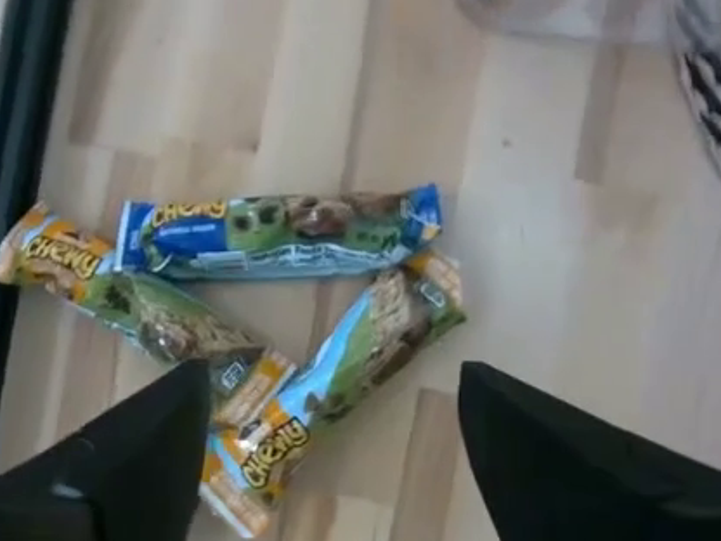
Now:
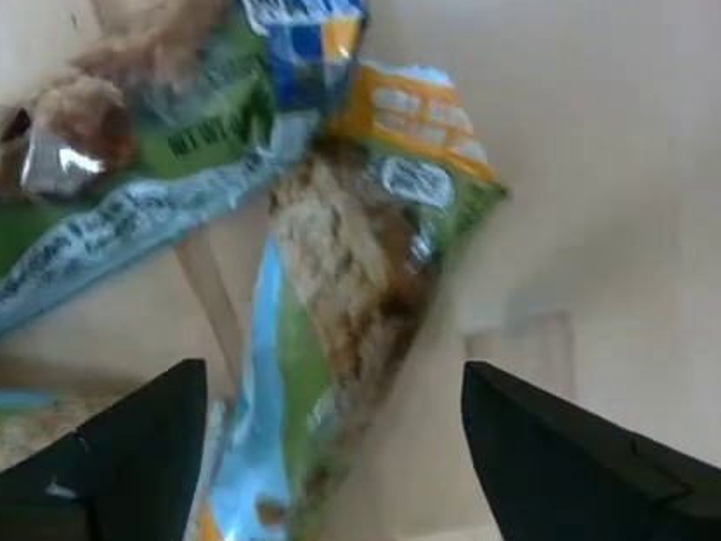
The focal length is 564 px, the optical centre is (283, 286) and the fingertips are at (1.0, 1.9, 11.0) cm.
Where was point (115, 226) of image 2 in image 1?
[312, 256]
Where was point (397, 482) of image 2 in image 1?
[355, 456]
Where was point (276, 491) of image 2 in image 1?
[319, 394]
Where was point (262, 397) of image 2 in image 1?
[333, 347]
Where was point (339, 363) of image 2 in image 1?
[375, 347]
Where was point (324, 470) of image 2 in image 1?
[342, 400]
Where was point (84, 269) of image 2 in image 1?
[286, 267]
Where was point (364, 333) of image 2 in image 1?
[390, 342]
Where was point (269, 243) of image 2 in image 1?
[366, 293]
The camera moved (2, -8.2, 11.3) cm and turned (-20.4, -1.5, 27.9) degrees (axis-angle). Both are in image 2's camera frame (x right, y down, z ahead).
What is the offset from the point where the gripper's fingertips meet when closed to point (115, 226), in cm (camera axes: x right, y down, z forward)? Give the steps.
Same point in image 1: (312, 256)
Lens distortion: small
With the camera's turn undone = (312, 256) rotated by (20.4, 1.5, -27.9) degrees = (259, 34)
Disparity in y = 34 - 226 = -192 px
Pixels from centre = 34 - 286 = -252 px
Depth = (focal length · move down - pixels from centre · move ahead) / disparity = (564 · (-8.2) - (-252) · 11.3) / (-192) = (-4624.8 - (-2847.6)) / (-192) = -1777.2 / (-192) = 9.3 cm
Right of the camera = (x - centre x) · depth / focal length = (115 - 283) · 9.3 / 564 = -2.8 cm
Down from the camera = (y - centre y) · depth / focal length = (226 - 286) · 9.3 / 564 = -1.0 cm
Offset = (right, down, depth) - fingertips = (-2.8, -1.0, 9.3) - (1.0, 1.9, 11.0) = (-3.8, -2.9, -1.7) cm
If I closed now, would that point be between the fingertips? no
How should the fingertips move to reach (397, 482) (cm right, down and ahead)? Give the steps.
Same point in image 1: (355, 456)
Lens distortion: small
With the camera's turn undone = (355, 456) rotated by (20.4, 1.5, -27.9) degrees = (389, 203)
Disparity in y = 203 - 482 = -279 px
Pixels from centre = 203 - 286 = -83 px
Depth = (focal length · move down - pixels from centre · move ahead) / disparity = (564 · (-8.2) - (-83) · 11.3) / (-279) = (-4624.8 - (-937.9)) / (-279) = -3686.9 / (-279) = 13.2 cm
Right of the camera = (x - centre x) · depth / focal length = (397 - 283) · 13.2 / 564 = 2.7 cm
Down from the camera = (y - centre y) · depth / focal length = (482 - 286) · 13.2 / 564 = 4.6 cm
Offset = (right, down, depth) - fingertips = (2.7, 4.6, 13.2) - (1.0, 1.9, 11.0) = (1.7, 2.7, 2.2) cm
If I closed now, would that point be between the fingertips? no
